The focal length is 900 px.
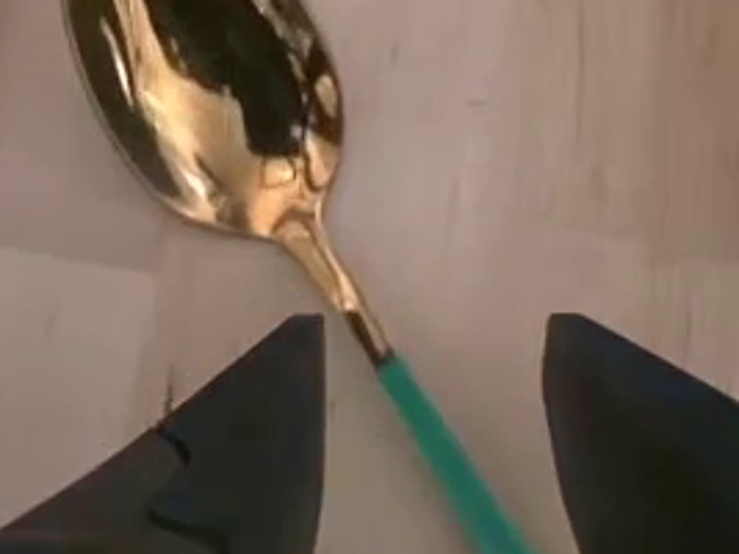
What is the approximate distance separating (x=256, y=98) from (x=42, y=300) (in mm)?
44

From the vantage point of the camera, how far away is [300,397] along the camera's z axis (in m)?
0.084

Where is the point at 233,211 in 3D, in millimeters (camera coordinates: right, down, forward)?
(-20, -10, 130)

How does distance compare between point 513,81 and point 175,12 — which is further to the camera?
point 513,81

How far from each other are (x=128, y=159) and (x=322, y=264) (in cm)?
3.2

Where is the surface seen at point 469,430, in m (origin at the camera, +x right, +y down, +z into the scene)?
(0.015, 0.023, 0.142)

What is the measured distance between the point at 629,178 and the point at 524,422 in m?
0.043

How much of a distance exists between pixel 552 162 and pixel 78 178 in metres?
0.075

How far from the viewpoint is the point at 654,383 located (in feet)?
0.283

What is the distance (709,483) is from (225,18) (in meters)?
0.091

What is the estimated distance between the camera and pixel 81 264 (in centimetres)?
13.5

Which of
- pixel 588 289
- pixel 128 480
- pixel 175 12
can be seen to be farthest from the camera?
pixel 588 289

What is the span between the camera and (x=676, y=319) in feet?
0.484

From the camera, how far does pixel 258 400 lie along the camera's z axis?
8.1cm

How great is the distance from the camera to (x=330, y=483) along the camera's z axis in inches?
5.44

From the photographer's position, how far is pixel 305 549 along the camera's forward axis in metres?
0.091

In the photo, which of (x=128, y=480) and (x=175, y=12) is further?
(x=175, y=12)

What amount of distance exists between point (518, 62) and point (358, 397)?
60 millimetres

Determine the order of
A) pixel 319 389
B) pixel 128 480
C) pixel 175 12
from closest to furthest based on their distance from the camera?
pixel 128 480 → pixel 319 389 → pixel 175 12

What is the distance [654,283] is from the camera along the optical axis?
147 mm

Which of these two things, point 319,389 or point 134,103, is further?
point 134,103

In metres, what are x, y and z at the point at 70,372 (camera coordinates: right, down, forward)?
(-0.044, 0.014, 0.134)

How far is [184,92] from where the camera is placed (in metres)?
0.126
